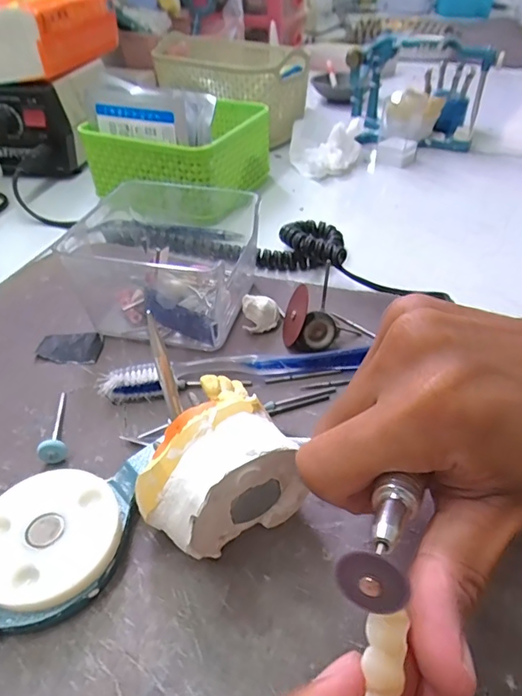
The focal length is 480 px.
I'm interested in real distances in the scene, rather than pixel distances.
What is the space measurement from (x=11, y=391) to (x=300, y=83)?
453 mm

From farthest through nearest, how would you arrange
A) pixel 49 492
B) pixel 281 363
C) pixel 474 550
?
pixel 281 363 → pixel 49 492 → pixel 474 550

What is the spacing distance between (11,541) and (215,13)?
0.752 metres

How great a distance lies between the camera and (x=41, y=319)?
0.317 metres

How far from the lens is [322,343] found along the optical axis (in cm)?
28.3

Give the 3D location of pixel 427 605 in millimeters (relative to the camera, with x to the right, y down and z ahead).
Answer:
(41, 63, 113)

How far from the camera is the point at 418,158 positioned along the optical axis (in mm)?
525

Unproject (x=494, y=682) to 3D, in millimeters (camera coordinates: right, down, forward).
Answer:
(80, 114, 156)

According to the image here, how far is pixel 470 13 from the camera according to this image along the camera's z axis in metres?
1.298

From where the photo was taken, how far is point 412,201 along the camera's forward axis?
431mm

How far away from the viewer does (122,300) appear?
31.1 centimetres

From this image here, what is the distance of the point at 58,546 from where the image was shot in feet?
0.607

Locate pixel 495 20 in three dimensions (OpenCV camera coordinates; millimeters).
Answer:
(687, -954, 1398)

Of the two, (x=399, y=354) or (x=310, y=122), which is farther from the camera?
(x=310, y=122)

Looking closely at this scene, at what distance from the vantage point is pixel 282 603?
0.587ft

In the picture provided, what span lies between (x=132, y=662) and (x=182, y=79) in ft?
1.810

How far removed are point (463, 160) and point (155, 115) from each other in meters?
0.333

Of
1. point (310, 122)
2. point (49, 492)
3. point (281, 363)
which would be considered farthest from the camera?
point (310, 122)

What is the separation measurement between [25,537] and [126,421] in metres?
0.075

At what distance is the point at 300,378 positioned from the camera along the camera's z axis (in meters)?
0.269

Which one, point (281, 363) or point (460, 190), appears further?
point (460, 190)

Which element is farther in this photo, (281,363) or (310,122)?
(310,122)

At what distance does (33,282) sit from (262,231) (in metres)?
0.206
